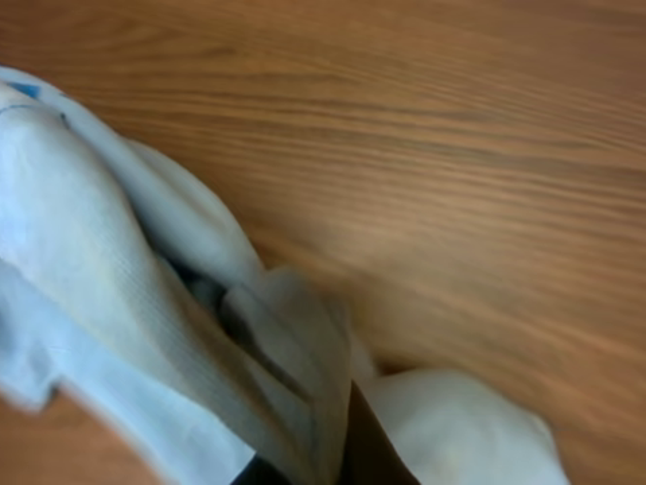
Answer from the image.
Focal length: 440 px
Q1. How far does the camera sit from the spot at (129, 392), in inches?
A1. Approximately 11.4 in.

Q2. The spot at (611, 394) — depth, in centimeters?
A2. Approximately 26.4 cm.

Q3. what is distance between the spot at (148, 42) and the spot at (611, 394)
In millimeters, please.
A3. Estimated: 396 mm.

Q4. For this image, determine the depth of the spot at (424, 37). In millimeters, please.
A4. It's roughly 302 mm from the lens.

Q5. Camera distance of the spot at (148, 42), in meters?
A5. Maybe 0.325 m.

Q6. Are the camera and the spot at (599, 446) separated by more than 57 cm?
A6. No

